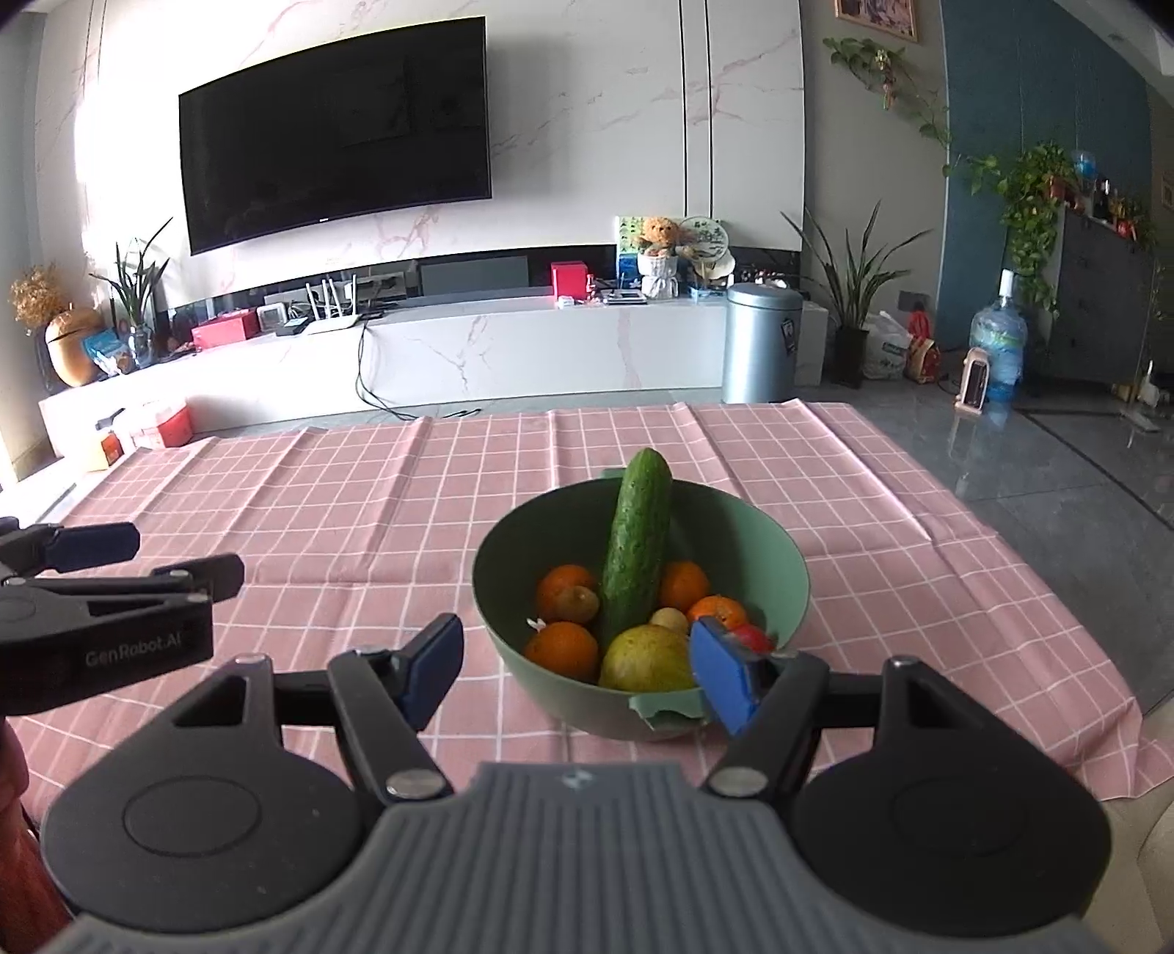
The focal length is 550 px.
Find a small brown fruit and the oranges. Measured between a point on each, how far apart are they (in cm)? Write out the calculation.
Small brown fruit: pixel (577, 604), depth ≈ 32.6 cm
Oranges: pixel (562, 650), depth ≈ 30.3 cm
Gap in the image plane ≈ 2.4 cm
Depth gap = 32.6 − 30.3 = 2.3 cm
Straight-line distance = √(gap in the image plane² + depth gap²) = √(2.4² + 2.3²) = 3.3 cm
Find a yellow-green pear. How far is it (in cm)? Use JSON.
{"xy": [646, 661], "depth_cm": 26.6}
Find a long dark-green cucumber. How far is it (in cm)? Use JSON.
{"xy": [639, 547], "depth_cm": 34.1}
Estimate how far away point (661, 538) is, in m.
0.349
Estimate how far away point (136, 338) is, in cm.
162.1
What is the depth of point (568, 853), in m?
0.045
